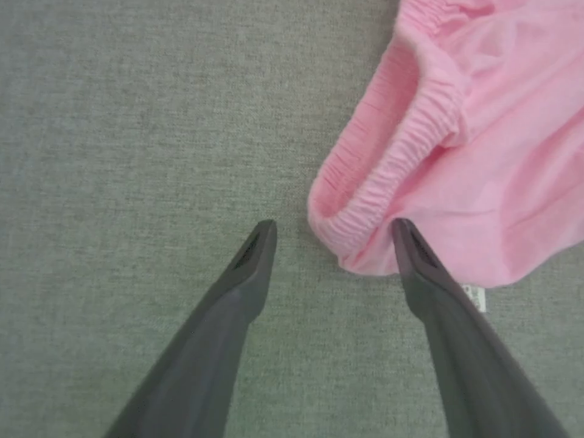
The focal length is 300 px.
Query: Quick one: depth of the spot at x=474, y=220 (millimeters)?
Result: 110 millimeters from the camera.
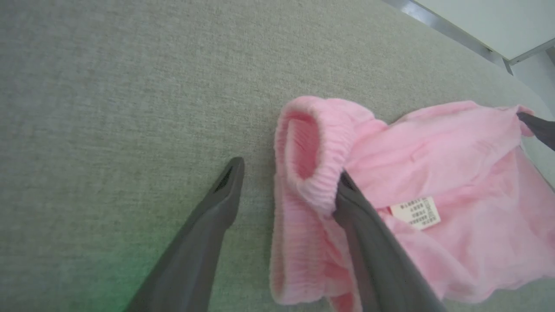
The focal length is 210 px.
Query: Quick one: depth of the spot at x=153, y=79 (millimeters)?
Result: 103 millimeters from the camera.
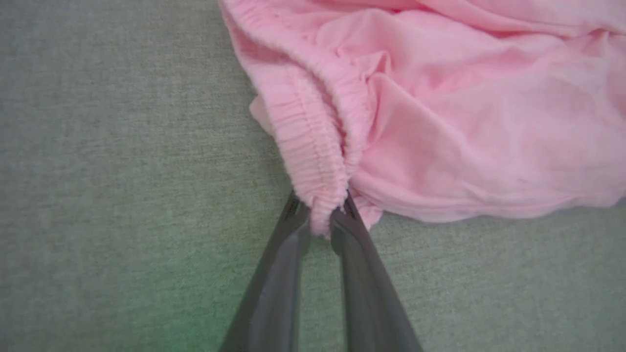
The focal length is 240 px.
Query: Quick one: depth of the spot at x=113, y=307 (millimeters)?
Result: 85 millimeters from the camera.
